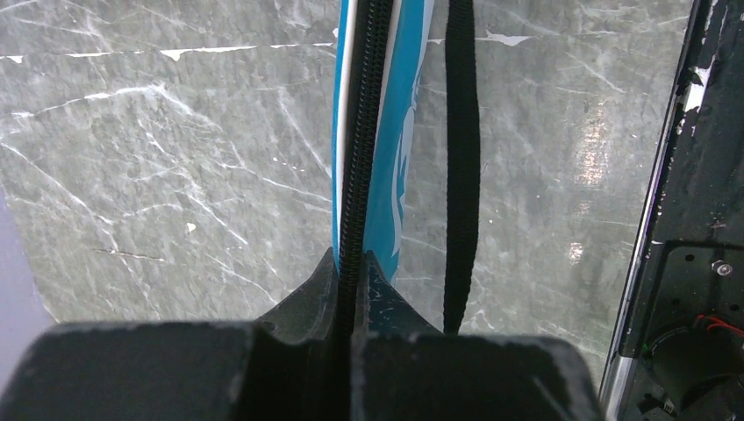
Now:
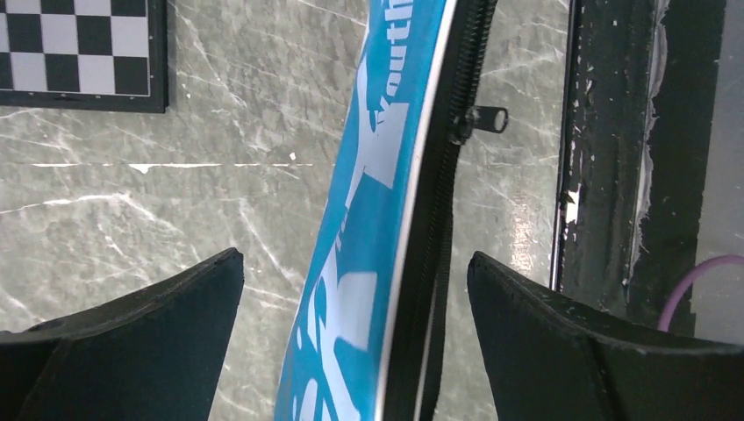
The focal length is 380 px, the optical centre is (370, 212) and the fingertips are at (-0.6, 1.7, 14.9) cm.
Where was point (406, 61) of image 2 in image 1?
out of view
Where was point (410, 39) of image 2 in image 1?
out of view
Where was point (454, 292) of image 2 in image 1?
[523, 198]
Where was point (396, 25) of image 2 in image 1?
out of view
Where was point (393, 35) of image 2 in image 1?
out of view
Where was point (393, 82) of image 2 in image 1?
out of view
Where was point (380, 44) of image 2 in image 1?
out of view
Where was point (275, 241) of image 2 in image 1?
[318, 136]
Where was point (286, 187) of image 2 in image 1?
[329, 71]
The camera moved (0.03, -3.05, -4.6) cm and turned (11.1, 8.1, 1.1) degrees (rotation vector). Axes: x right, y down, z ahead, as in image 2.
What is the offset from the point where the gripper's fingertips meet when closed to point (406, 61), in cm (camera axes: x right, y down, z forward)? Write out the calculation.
Match in image 1: out of view, so can't triangulate
Depth by eye ≈ 13.0 cm
Right of the camera = (x - centre x) × depth / focal length = (406 - 370) × 13.0 / 380 = 1.2 cm
Down from the camera = (y - centre y) × depth / focal length = (61 - 212) × 13.0 / 380 = -5.2 cm
From the fingertips = (right, down, depth) - fingertips = (1.2, -5.2, 13.0) - (-0.6, 1.7, 14.9) = (1.8, -6.9, -1.9) cm
Between the fingers? no
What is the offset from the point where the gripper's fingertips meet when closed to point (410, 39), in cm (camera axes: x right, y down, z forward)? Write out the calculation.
Match in image 1: out of view, so can't triangulate
Depth by eye ≈ 13.1 cm
Right of the camera = (x - centre x) × depth / focal length = (410 - 370) × 13.1 / 380 = 1.4 cm
Down from the camera = (y - centre y) × depth / focal length = (39 - 212) × 13.1 / 380 = -6.0 cm
From the fingertips = (right, down, depth) - fingertips = (1.4, -6.0, 13.1) - (-0.6, 1.7, 14.9) = (2.0, -7.7, -1.8) cm
Between the fingers? no
